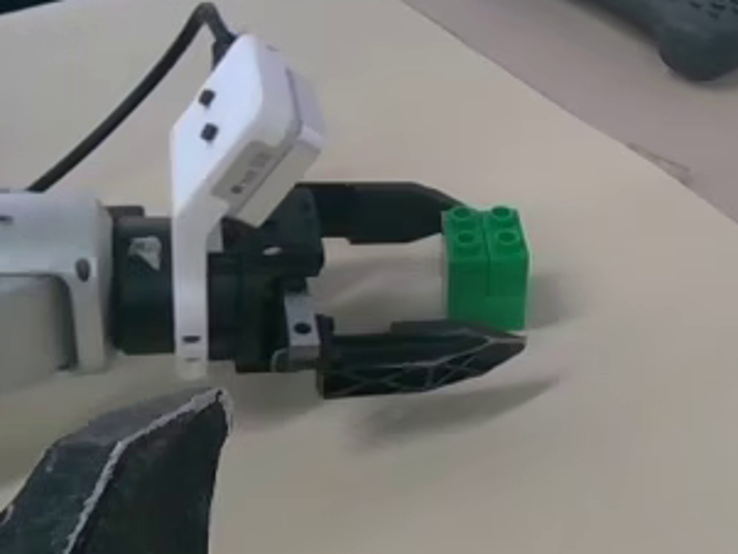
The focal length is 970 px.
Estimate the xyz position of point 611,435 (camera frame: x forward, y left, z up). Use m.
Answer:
(0.329, -0.085, -0.055)

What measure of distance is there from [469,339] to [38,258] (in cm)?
14.0

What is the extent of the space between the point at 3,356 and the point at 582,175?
272 mm

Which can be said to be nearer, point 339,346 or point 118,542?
point 118,542

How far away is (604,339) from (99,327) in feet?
0.60

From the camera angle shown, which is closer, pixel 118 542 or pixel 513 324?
pixel 118 542

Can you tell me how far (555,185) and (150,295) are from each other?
0.700 ft

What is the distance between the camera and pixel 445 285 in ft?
1.24

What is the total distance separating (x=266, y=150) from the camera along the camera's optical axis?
0.938ft

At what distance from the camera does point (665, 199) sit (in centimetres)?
43.8

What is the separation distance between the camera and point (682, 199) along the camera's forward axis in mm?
438

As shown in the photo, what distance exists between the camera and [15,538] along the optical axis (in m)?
0.07

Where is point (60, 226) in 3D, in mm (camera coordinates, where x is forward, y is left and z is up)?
(307, 93, 15)

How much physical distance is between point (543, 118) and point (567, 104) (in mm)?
23

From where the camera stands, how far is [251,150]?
28.5 cm

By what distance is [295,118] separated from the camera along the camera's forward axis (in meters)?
0.28

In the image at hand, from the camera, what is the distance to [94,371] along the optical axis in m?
0.32

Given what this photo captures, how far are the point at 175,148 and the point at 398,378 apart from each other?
0.10 metres

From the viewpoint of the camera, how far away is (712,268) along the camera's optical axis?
399 mm

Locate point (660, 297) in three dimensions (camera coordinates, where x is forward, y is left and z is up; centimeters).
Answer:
(38.5, -11.9, -0.8)
